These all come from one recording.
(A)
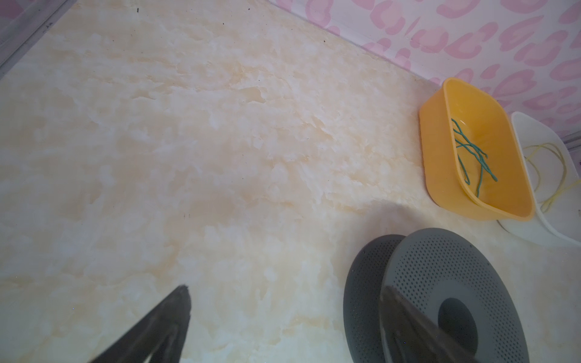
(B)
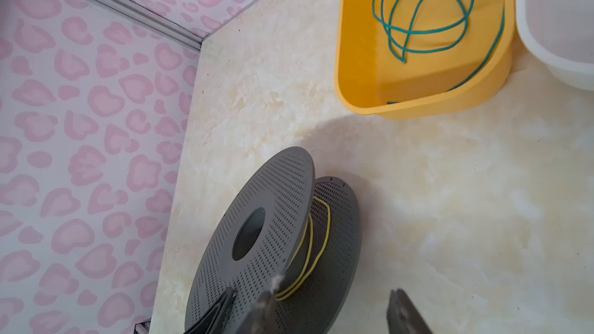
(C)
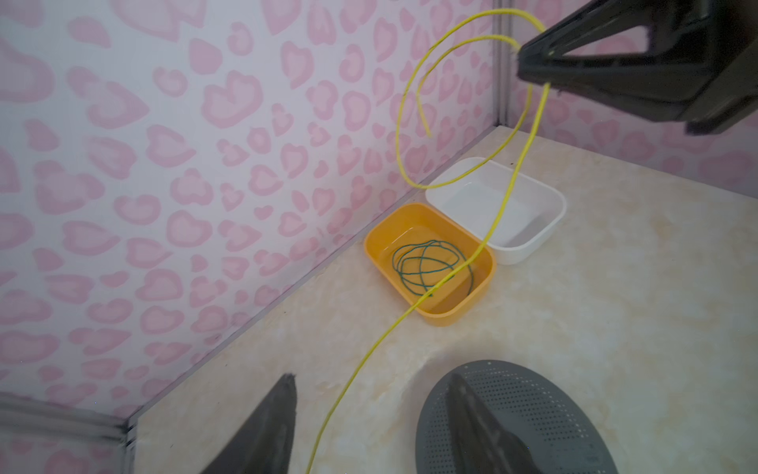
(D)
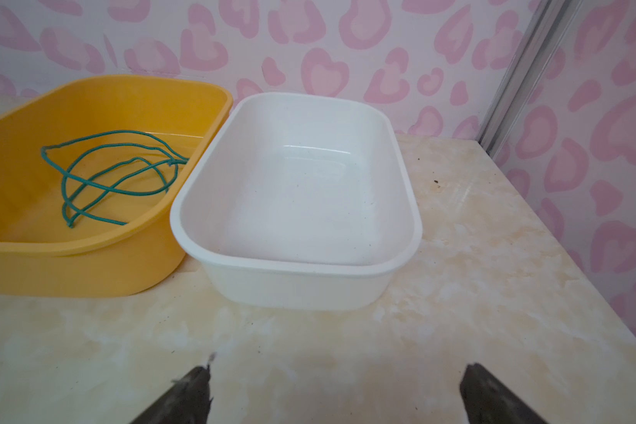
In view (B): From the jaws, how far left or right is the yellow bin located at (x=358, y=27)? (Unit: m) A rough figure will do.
right 0.04 m
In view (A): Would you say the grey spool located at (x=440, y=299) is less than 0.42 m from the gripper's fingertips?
yes
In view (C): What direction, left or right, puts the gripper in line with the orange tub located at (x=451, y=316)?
right
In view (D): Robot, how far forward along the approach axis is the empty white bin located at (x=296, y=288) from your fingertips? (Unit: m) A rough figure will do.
around 0.07 m
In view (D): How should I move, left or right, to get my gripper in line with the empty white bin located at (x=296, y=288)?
left
